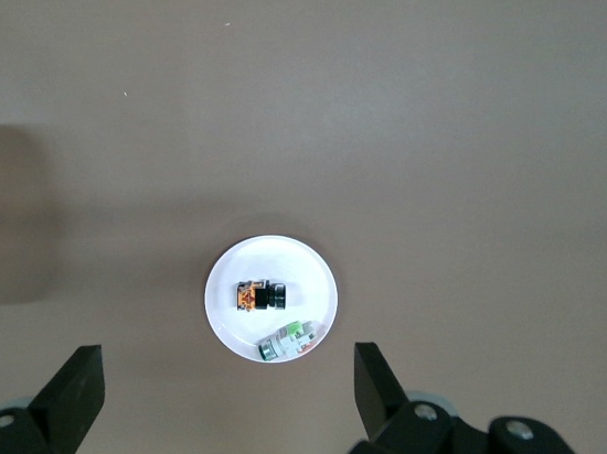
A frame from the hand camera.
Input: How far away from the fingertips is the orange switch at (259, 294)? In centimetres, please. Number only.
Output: 42.4
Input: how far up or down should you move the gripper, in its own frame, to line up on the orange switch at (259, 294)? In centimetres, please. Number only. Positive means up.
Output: -12.1
